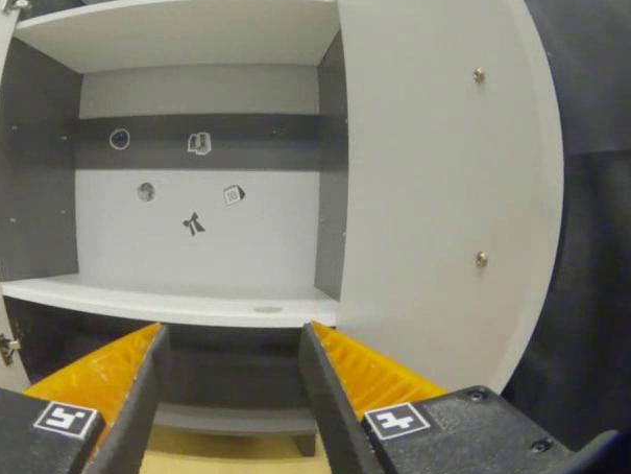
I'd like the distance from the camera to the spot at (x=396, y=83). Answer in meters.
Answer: 0.121 m
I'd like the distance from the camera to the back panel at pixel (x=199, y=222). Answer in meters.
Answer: 0.345 m
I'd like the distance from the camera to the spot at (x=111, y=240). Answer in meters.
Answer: 0.334 m
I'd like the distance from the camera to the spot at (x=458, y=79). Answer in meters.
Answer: 0.081 m
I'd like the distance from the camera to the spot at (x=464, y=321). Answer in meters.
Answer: 0.087 m
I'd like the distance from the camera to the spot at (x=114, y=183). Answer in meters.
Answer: 0.320 m
